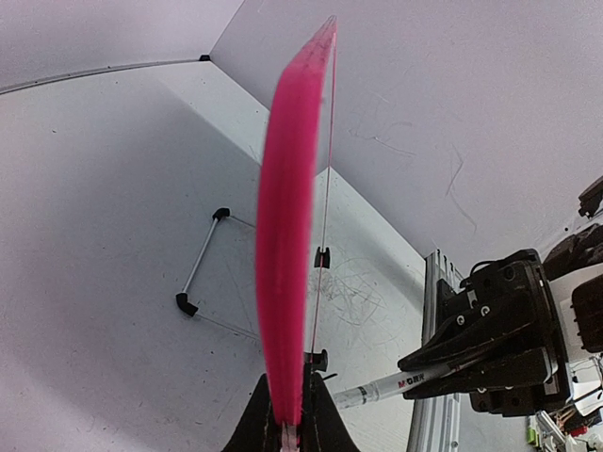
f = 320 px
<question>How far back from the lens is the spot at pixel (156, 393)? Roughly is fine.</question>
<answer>Roughly 22 cm.</answer>
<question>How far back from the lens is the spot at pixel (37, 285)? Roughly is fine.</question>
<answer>Roughly 21 cm.</answer>
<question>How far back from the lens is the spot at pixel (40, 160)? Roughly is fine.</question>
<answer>Roughly 27 cm.</answer>
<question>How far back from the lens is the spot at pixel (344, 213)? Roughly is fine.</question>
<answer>Roughly 61 cm.</answer>
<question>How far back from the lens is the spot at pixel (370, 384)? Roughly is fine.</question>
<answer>Roughly 13 cm.</answer>
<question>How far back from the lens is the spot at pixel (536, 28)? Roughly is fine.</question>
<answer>Roughly 44 cm.</answer>
